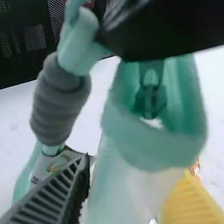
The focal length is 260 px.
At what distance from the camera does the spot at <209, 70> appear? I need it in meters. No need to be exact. 0.50
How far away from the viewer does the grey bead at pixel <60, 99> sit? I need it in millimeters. 95
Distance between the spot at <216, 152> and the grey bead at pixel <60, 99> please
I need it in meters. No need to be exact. 0.29
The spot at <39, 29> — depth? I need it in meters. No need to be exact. 0.58
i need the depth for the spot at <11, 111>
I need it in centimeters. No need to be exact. 42
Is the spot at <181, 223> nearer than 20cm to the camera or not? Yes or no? yes
